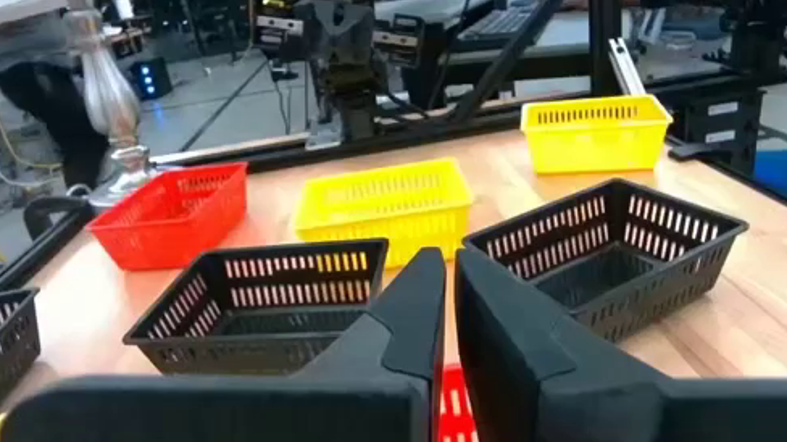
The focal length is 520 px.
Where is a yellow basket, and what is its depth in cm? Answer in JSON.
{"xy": [392, 197], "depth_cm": 52.5}
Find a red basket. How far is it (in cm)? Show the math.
Pixel: (199, 210)
Endpoints: (114, 259), (245, 171)
Size in the image = sqrt((245 - 114)^2 + (259 - 171)^2) = 158 px
Actual size ≈ 16.0 cm
Distance from the camera = focal length * actual size / size in the image = 520 * 16.0 / 158 = 52.7 cm
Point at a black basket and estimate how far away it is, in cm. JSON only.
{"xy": [618, 247], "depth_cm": 42.1}
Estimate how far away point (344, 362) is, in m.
0.061
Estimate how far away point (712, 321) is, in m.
0.332
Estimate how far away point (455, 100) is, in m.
1.053
